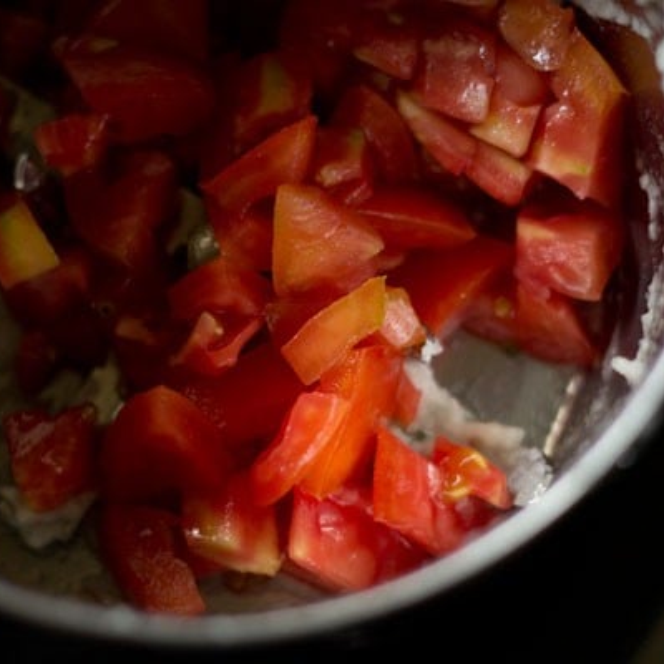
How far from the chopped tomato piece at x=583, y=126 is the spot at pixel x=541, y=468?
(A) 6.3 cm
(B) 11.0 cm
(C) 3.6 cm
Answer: (A) 6.3 cm
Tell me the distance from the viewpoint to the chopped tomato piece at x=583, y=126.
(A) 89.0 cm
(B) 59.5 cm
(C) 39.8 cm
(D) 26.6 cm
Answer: (C) 39.8 cm
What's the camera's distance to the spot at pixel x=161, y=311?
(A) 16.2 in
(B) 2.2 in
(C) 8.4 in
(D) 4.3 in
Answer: (A) 16.2 in
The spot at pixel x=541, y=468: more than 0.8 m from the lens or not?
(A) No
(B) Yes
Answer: (A) No
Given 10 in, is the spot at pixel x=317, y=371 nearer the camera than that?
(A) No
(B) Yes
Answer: (A) No
